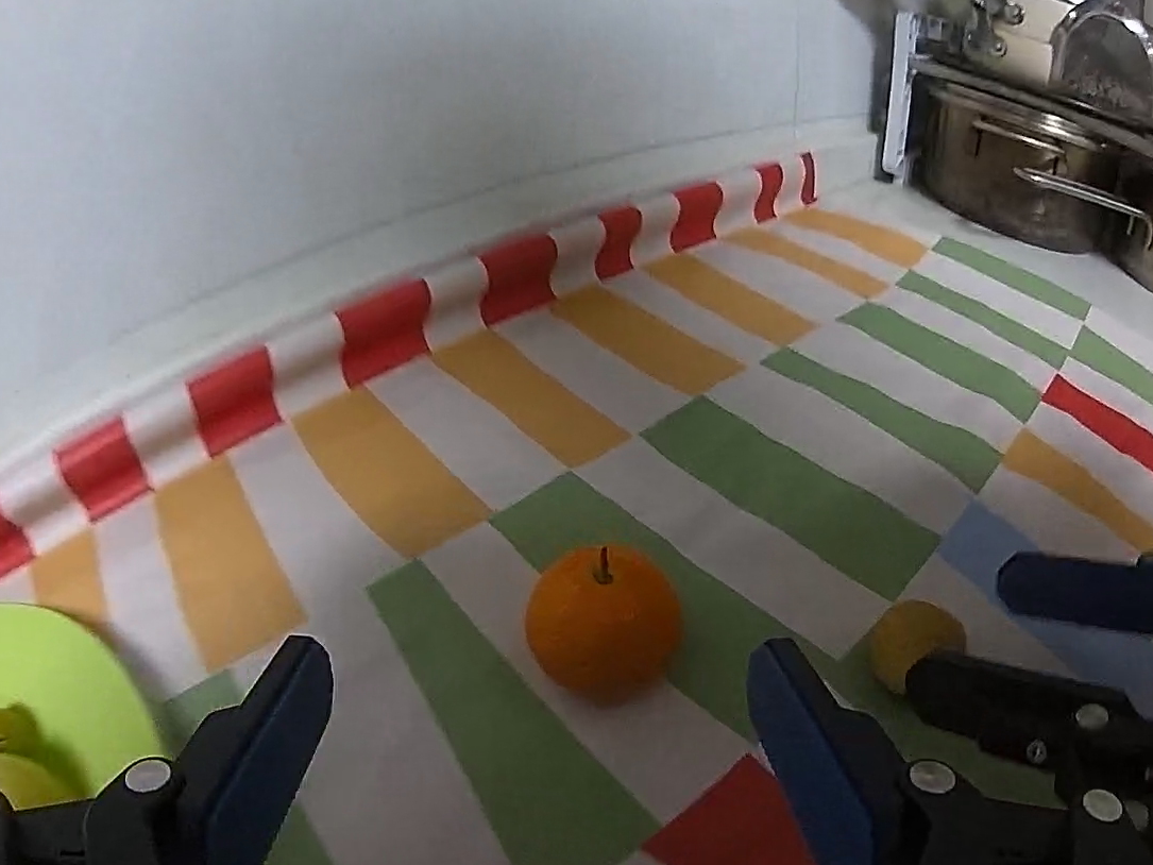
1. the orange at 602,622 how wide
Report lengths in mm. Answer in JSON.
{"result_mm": 39}
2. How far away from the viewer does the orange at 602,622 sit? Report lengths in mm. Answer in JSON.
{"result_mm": 153}
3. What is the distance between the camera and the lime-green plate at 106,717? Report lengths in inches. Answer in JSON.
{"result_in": 5.8}
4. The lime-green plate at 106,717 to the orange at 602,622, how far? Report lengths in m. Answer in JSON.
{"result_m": 0.142}
